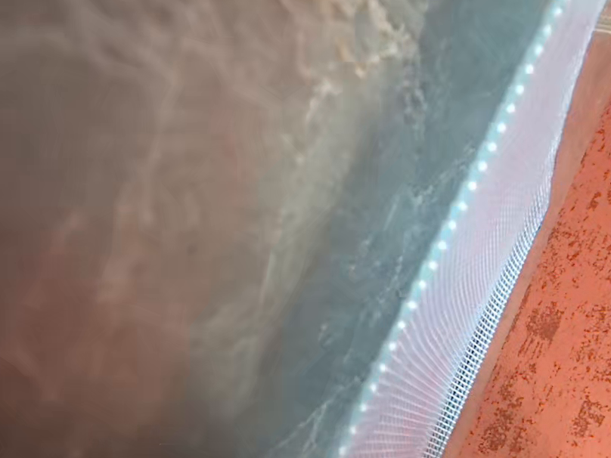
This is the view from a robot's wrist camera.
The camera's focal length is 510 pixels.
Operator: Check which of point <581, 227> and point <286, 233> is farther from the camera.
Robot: Point <581, 227>
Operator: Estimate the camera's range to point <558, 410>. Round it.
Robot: Roughly 23in
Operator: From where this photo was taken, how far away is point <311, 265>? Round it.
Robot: Roughly 3in
